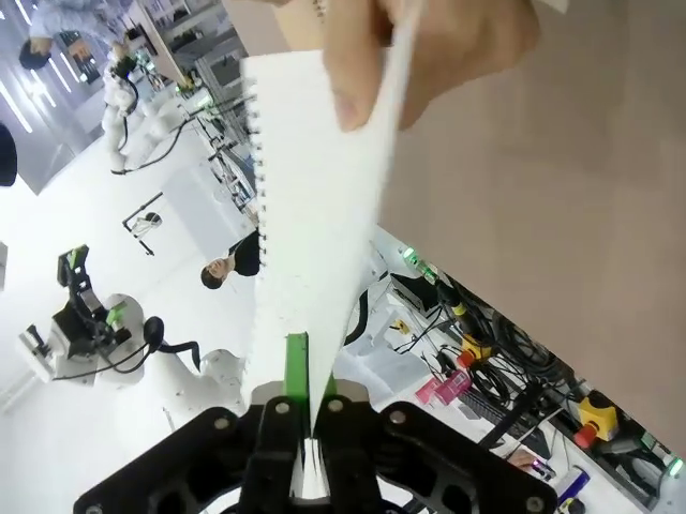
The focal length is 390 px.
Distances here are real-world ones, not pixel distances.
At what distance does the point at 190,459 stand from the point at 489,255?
1.352 feet

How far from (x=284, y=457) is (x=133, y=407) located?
12.031 ft

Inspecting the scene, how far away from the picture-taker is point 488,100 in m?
0.276

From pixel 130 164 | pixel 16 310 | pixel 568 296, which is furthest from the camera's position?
pixel 16 310

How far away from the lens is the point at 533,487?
7.4 centimetres

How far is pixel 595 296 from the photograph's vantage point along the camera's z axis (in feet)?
1.000

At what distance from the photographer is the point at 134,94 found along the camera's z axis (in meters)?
1.776

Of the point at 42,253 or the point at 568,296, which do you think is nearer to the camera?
the point at 568,296

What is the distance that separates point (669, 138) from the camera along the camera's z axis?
15.8cm

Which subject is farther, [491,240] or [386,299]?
[386,299]

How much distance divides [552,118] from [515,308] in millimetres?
282

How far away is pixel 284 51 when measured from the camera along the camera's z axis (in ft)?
1.729

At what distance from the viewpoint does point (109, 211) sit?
2.818m

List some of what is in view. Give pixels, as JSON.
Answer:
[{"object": "sheet", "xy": [312, 214]}]

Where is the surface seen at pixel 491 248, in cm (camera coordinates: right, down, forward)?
(16.9, -1.9, 42.3)

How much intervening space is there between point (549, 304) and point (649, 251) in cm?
17.2

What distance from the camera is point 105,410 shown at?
3000mm

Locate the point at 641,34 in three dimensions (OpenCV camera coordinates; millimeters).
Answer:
(157, -122, 133)
